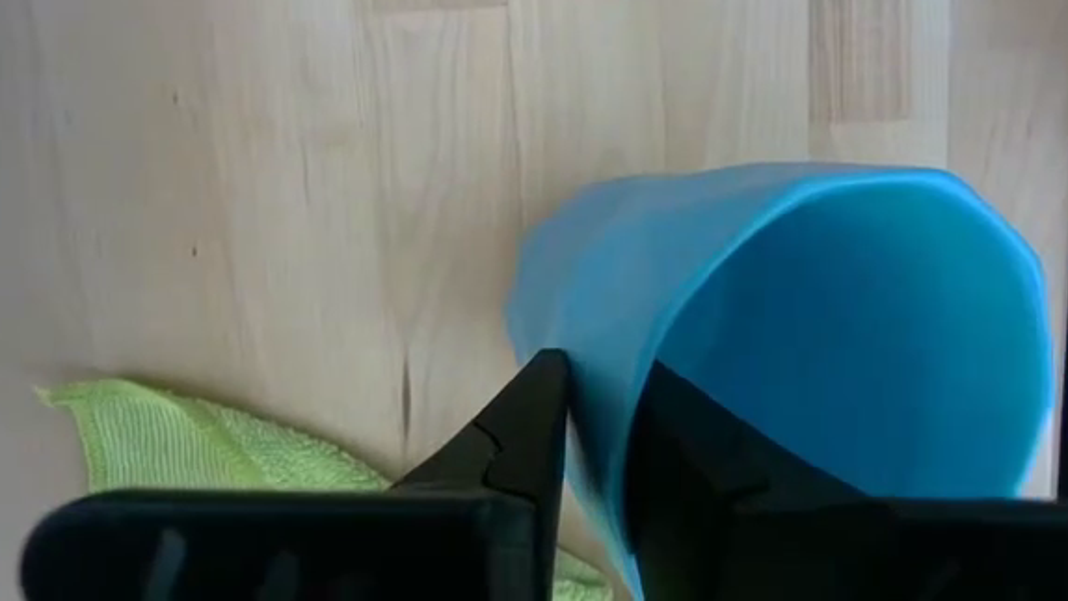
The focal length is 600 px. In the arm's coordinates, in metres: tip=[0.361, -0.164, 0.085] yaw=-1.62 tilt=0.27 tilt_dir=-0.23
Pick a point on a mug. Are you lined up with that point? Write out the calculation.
Mug: at (810, 341)
Where the gripper would land: (591, 377)
Offset right in the image ≈ 0.052 m
Offset up in the image ≈ 0.002 m
Image right, in the arm's axes = (cos(yaw), sin(yaw)) = (cos(-1.62), sin(-1.62)) = (-0.049, -0.999)
Image up, in the arm's axes = (-sin(yaw), cos(yaw)) = (0.999, -0.049)
Move = offset right * image right + offset up * image up = 0.052 * (-0.049, -0.999) + 0.002 * (0.999, -0.049) = (-0.001, -0.052) m
Goal = tip + move = (0.361, -0.164) + (-0.001, -0.052) = (0.360, -0.216) m
Length of the move = sqrt((-0.001)^2 + (-0.052)^2) = 0.052 m
Lined up (within 0.02 m)? 0.052 >= 0.02, so no
